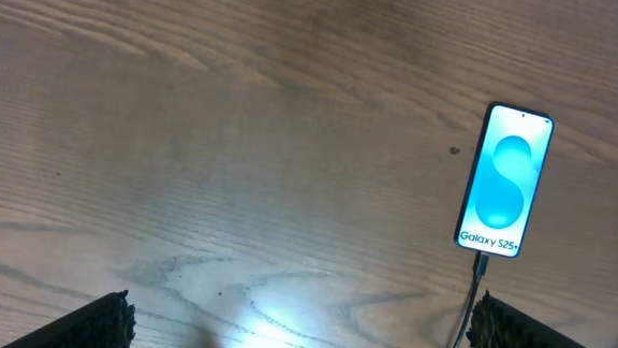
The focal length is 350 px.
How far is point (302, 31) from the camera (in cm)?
35.2
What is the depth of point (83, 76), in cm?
33.6
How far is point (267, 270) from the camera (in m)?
0.37
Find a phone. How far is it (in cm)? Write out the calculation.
Location: (514, 139)
Endpoints: (485, 251), (523, 108)
Size in the image = √((523 - 485)² + (251 - 108)²) = 148 px
Physical size ≈ 16.0 cm
Depth = focal length × physical size / size in the image = 350 × 16.0 / 148 = 37.8 cm
